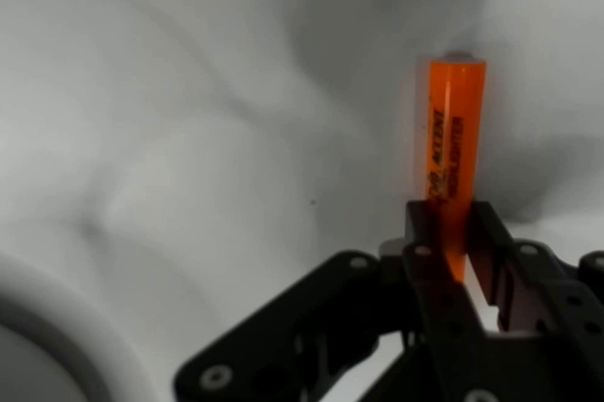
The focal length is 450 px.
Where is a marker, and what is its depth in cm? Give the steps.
Location: (456, 72)
Opposite edges: (426, 165), (475, 169)
Apparent size = √((475 - 426)² + (169 - 165)²) = 49 px
Real size ≈ 1.6 cm
Distance from the camera = focal length × real size / apparent size = 450 × 1.6 / 49 = 14.7 cm
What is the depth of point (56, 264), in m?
0.193
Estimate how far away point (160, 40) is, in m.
0.154
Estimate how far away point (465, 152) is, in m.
0.148
